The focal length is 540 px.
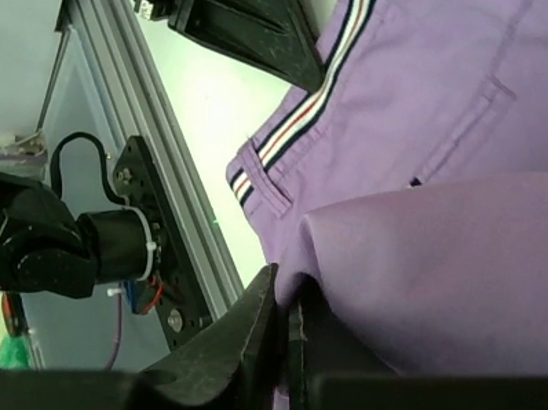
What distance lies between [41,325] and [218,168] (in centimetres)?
57.3

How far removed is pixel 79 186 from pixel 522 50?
56.4 centimetres

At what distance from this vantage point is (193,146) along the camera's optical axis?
437 millimetres

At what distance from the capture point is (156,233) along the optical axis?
47.1 cm

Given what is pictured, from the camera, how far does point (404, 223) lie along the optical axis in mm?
130

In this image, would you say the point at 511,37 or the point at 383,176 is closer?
the point at 511,37

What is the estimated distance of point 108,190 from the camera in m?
0.491

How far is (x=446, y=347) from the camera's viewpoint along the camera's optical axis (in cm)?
11.5

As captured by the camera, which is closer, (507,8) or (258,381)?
(258,381)

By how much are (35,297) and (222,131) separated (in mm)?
599

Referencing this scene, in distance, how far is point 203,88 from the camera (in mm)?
421

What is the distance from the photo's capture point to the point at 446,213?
0.131 meters

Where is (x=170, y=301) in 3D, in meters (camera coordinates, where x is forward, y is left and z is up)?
(0.472, 0.090, -0.084)

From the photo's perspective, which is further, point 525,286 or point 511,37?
point 511,37

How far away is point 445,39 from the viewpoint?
229 millimetres

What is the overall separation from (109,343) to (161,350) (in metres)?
0.133

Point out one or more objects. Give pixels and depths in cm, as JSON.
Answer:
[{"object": "trousers", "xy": [530, 90], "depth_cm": 20.3}]

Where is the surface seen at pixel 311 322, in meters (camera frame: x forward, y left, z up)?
(0.103, -0.007, -0.023)
